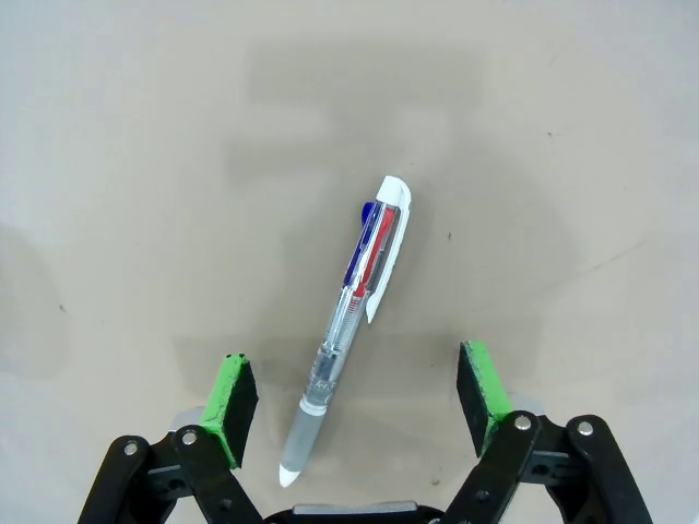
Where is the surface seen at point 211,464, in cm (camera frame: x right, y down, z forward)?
(-3.3, 4.7, 8.3)

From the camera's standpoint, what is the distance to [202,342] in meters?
0.147

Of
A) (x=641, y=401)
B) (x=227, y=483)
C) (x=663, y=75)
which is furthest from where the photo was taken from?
(x=641, y=401)

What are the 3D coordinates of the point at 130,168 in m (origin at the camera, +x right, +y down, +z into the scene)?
(-0.080, -0.037, 0.126)

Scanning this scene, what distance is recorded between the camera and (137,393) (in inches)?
6.15

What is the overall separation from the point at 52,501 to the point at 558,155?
366 millimetres

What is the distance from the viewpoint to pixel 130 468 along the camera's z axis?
0.078m

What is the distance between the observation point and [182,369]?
0.497 feet

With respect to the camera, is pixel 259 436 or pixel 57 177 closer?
pixel 57 177

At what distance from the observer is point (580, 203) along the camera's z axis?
0.427 ft

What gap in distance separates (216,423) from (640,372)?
19.0 centimetres

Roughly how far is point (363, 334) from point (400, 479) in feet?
0.272

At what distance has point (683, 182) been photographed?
4.96 inches

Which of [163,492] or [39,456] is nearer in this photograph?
[163,492]

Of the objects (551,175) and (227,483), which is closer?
(227,483)

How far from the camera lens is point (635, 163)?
125 millimetres

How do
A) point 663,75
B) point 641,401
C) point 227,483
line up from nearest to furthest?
point 227,483 < point 663,75 < point 641,401

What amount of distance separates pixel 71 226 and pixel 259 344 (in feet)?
0.302

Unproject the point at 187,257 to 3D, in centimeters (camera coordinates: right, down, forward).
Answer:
(-6.0, -0.5, 13.7)

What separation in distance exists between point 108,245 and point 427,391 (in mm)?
141

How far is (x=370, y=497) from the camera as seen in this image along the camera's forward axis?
0.575 ft

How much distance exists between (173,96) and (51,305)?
4.29 inches

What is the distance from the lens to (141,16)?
0.355ft
